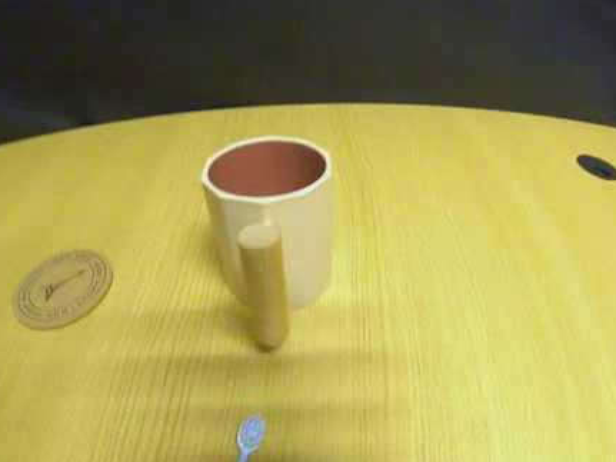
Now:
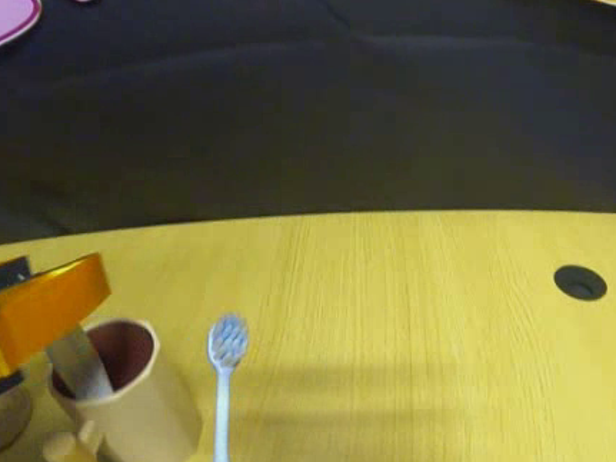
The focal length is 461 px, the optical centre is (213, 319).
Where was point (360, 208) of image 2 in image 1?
[399, 104]
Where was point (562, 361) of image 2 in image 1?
[600, 221]
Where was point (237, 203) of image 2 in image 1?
[286, 93]
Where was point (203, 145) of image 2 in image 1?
[269, 32]
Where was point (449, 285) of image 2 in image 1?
[496, 162]
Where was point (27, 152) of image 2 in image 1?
[78, 32]
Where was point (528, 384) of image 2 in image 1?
[582, 233]
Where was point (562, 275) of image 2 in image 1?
[582, 160]
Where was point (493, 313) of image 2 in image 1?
[538, 184]
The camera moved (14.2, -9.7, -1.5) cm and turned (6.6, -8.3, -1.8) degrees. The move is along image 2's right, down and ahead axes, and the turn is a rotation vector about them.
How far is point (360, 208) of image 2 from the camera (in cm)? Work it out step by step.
In image 1: (399, 104)
Lens distortion: too large to triangulate
Estimated depth ~ 49.3 cm
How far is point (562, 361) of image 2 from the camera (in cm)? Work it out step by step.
In image 1: (600, 221)
Lens distortion: too large to triangulate
Estimated depth ~ 28.3 cm
